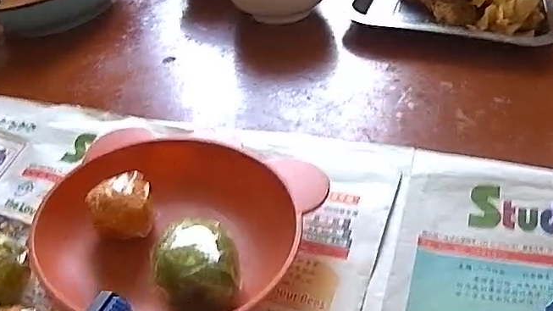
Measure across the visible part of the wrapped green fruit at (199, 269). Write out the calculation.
Real size ≈ 3.9 cm
Edges: (154, 275), (238, 264)
Size in pixels = √((238 − 154)² + (275 − 264)²) = 85 px
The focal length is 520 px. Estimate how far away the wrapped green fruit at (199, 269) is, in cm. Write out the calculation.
Distance = focal length × real size / size in pixels = 520 × 3.9 / 85 = 23.9 cm
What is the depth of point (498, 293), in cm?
25.5
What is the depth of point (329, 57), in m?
0.44
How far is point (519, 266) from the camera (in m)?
0.27
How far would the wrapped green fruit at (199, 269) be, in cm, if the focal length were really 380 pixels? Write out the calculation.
Distance = focal length × real size / size in pixels = 380 × 3.9 / 85 = 17.4 cm
